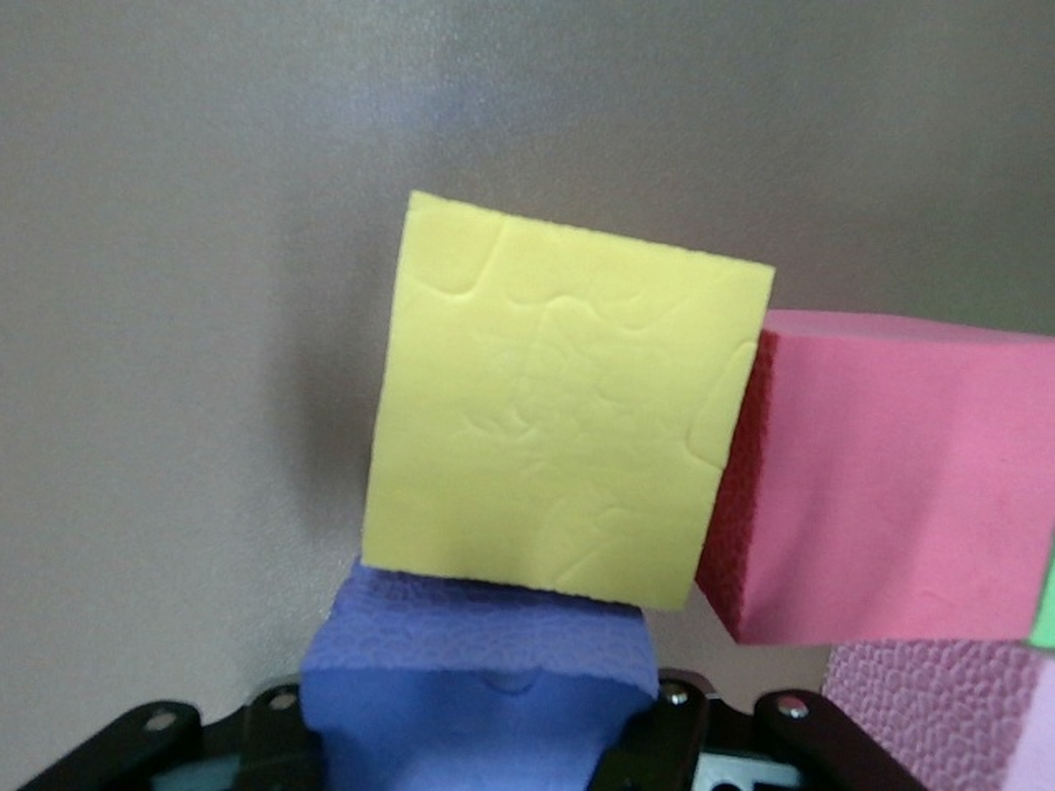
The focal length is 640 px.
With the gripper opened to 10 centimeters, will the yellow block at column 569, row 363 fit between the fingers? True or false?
True.
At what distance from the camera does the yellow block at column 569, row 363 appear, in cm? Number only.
10
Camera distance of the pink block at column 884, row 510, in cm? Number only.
11
